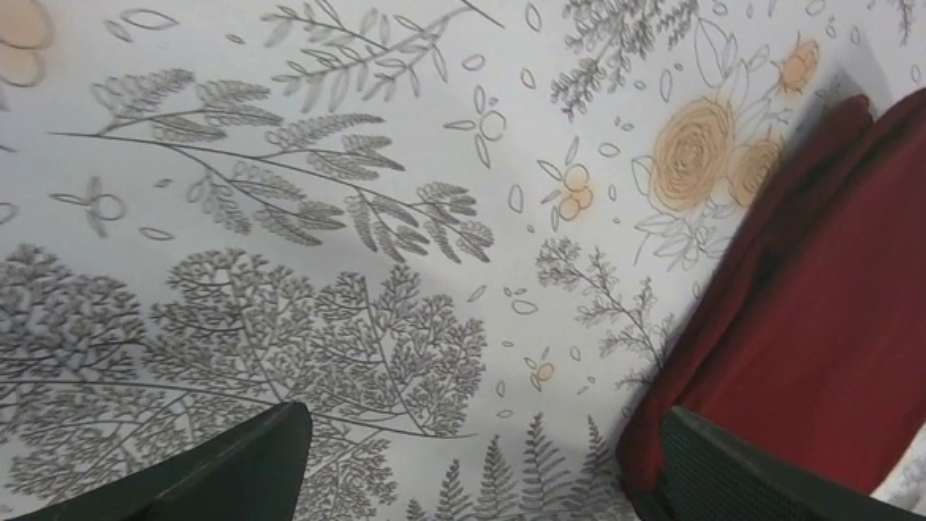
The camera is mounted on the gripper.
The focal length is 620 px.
[request] Does the photo show a maroon shirt?
[reply] Yep.
